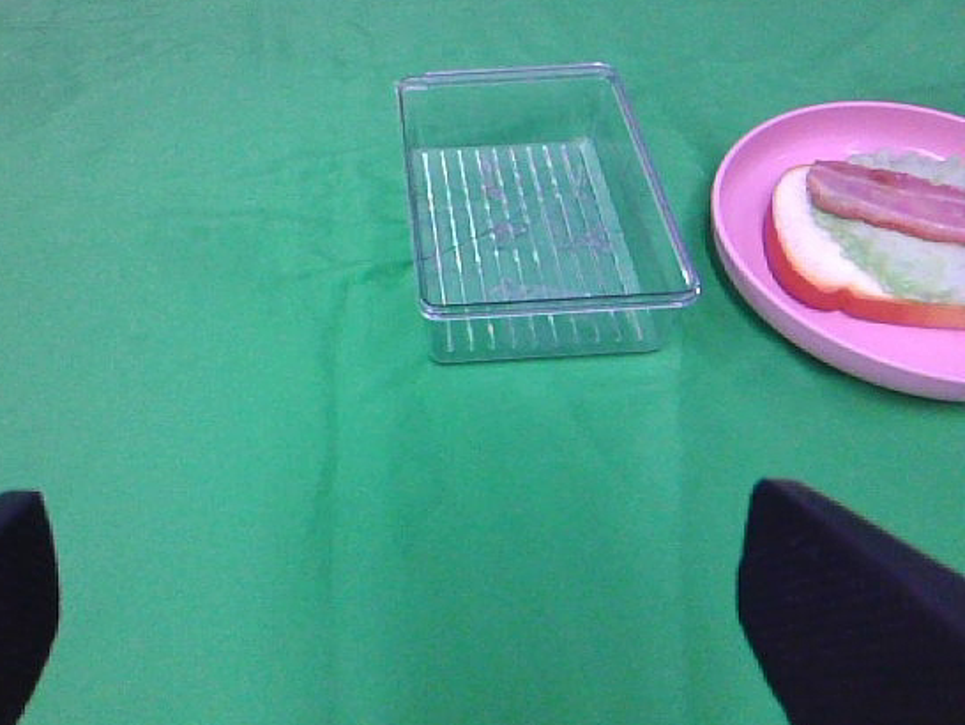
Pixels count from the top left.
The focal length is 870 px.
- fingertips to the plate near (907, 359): 40.7cm.
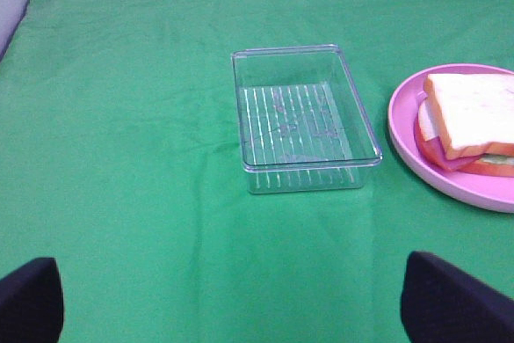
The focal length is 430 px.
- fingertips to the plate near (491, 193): 40.9cm.
